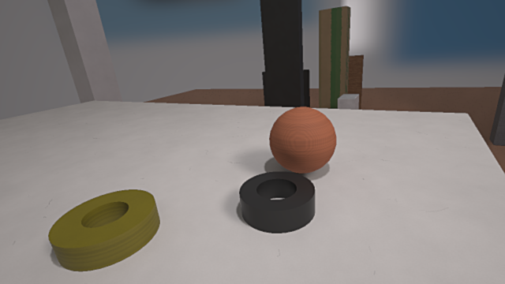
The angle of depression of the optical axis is 20°.
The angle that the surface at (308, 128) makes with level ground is 52°.
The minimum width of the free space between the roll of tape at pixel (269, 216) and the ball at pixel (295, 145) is 1.3 cm.
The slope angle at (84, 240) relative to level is 0°.
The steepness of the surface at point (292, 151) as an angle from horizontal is 88°.
